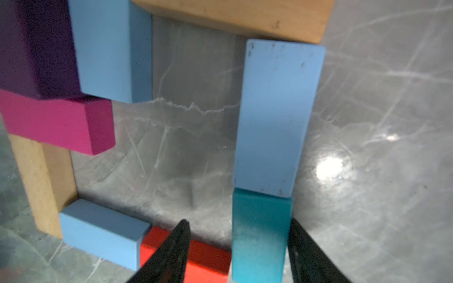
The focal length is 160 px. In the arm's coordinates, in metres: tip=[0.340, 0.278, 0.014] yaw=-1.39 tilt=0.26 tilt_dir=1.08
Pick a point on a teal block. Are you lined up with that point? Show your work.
Teal block: pixel (262, 212)
Going straight down, the gripper lands at: (230, 230)
Offset right in the image ≈ 0.017 m
Offset up in the image ≈ 0.022 m
Image right, in the arm's axes = (cos(yaw), sin(yaw)) = (cos(-1.39), sin(-1.39)) = (0.180, -0.984)
Image up, in the arm's axes = (-sin(yaw), cos(yaw)) = (0.984, 0.180)
Move = offset right × image right + offset up × image up = 0.017 × (0.180, -0.984) + 0.022 × (0.984, 0.180) = (0.025, -0.013) m
Goal = tip + move = (0.340, 0.278) + (0.025, -0.013) = (0.365, 0.265) m
Length of the move = √(0.025² + (-0.013)²) = 0.028 m
Lined up (within 0.02 m)? 0.028 ≥ 0.02, so no
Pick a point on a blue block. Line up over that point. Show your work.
Blue block: pixel (282, 68)
Going straight down, the gripper lands at: (230, 230)
Offset right in the image ≈ 0.020 m
Offset up in the image ≈ 0.083 m
Image right, in the arm's axes = (cos(yaw), sin(yaw)) = (cos(-1.39), sin(-1.39)) = (0.180, -0.984)
Image up, in the arm's axes = (-sin(yaw), cos(yaw)) = (0.984, 0.180)
Move = offset right × image right + offset up × image up = 0.020 × (0.180, -0.984) + 0.083 × (0.984, 0.180) = (0.085, -0.005) m
Goal = tip + move = (0.340, 0.278) + (0.085, -0.005) = (0.425, 0.273) m
Length of the move = √(0.085² + (-0.005)²) = 0.085 m
Lined up before the move (within 0.02 m)? 0.085 ≥ 0.02, so no
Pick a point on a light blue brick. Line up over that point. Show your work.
Light blue brick: pixel (112, 28)
Going straight down, the gripper lands at: (230, 230)
Offset right in the image ≈ -0.049 m
Offset up in the image ≈ 0.097 m
Image right, in the arm's axes = (cos(yaw), sin(yaw)) = (cos(-1.39), sin(-1.39)) = (0.180, -0.984)
Image up, in the arm's axes = (-sin(yaw), cos(yaw)) = (0.984, 0.180)
Move = offset right × image right + offset up × image up = -0.049 × (0.180, -0.984) + 0.097 × (0.984, 0.180) = (0.087, 0.066) m
Goal = tip + move = (0.340, 0.278) + (0.087, 0.066) = (0.427, 0.344) m
Length of the move = √(0.087² + 0.066²) = 0.109 m
Lined up before the move (within 0.02 m)? 0.109 ≥ 0.02, so no
